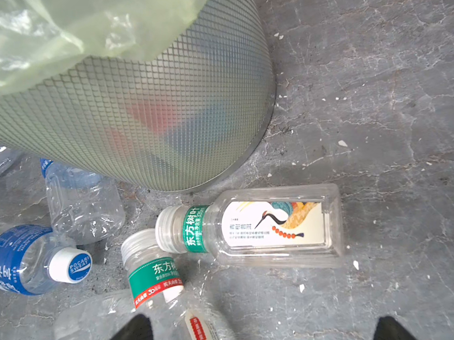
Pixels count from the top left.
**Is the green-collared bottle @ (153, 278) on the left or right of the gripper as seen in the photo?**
left

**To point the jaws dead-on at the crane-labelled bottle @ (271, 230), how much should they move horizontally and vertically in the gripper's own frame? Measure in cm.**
right 0.7 cm / down 3.6 cm

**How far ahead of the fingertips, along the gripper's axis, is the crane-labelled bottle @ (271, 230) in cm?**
9.8 cm

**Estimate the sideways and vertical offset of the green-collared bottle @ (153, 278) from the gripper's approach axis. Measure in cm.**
left 9.2 cm / down 9.2 cm

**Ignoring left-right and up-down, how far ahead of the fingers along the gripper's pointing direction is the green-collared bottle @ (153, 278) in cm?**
10.9 cm

